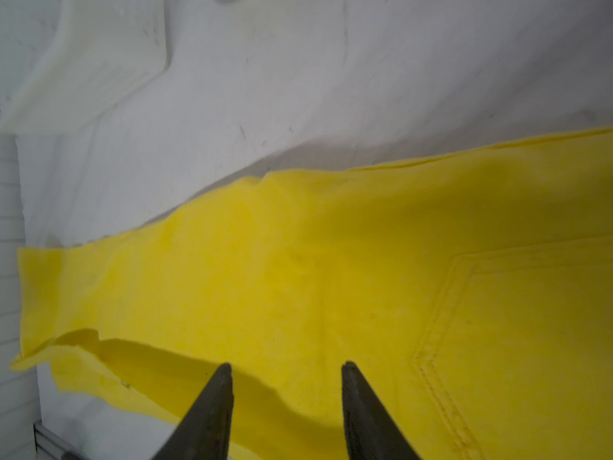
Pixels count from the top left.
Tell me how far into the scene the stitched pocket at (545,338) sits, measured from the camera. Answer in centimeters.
13.5 centimeters
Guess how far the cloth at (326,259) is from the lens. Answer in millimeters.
180 millimeters
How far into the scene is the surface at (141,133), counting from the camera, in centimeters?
30.2 centimeters
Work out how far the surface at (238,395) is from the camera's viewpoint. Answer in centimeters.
21.0 centimeters
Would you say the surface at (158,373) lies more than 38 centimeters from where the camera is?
no
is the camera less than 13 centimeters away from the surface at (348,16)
no
